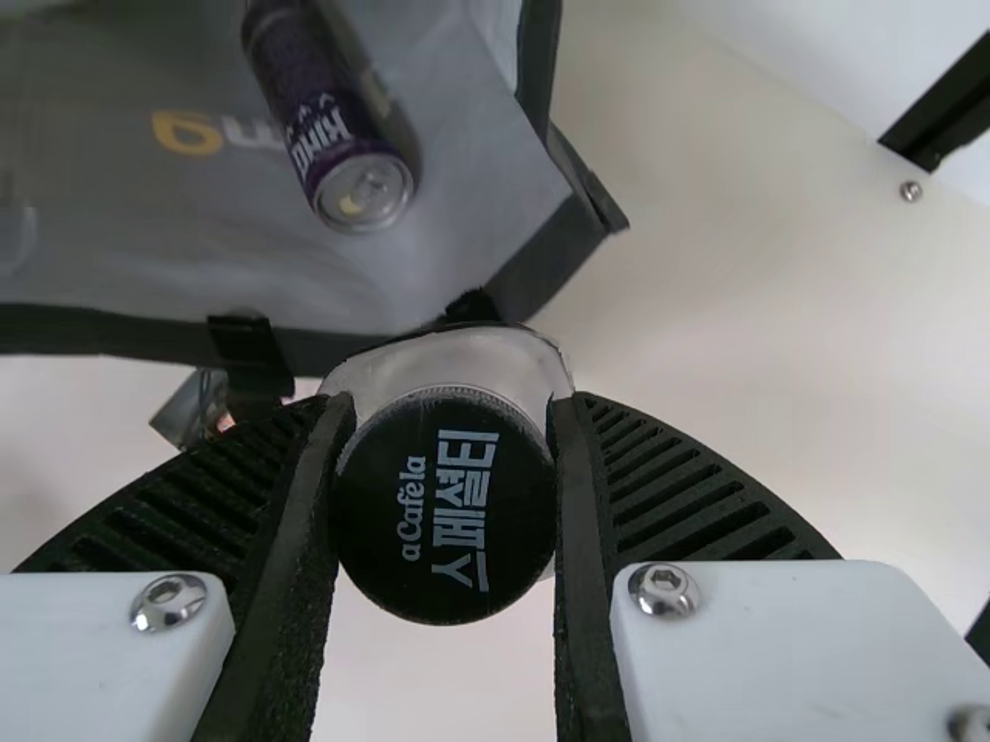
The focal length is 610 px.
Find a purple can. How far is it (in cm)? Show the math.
Location: (356, 178)
Opposite edges: (284, 134), (356, 93)
Span in the image = √((356 - 284)² + (134 - 93)²) = 83 px
True span ≈ 4.4 cm
Distance from the camera = focal length × true span / span in the image = 610 × 4.4 / 83 = 32.3 cm
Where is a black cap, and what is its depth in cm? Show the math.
Location: (444, 490)
Opposite edges: (443, 388), (443, 623)
Span in the image = 623 - 388 = 235 px
True span ≈ 4.0 cm
Distance from the camera = focal length × true span / span in the image = 610 × 4.0 / 235 = 10.4 cm
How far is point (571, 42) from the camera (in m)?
0.42
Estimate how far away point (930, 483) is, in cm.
35.6
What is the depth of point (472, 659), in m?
0.34
